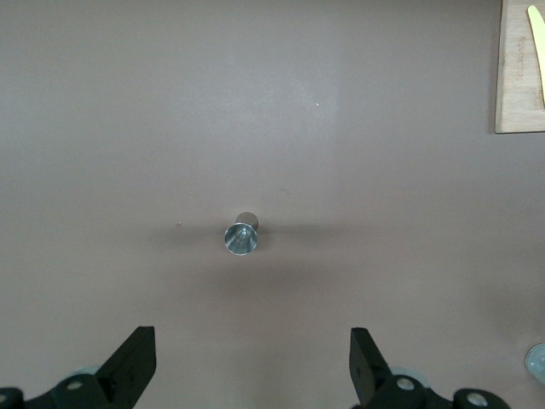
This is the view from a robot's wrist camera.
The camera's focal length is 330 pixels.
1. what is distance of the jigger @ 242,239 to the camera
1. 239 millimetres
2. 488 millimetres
2
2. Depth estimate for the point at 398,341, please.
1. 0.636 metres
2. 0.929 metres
1
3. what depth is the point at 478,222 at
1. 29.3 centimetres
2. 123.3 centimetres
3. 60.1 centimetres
3
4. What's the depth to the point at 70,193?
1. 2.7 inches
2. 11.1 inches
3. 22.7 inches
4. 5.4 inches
3
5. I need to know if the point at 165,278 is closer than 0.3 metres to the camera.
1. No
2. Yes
1
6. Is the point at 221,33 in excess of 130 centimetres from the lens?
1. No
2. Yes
1
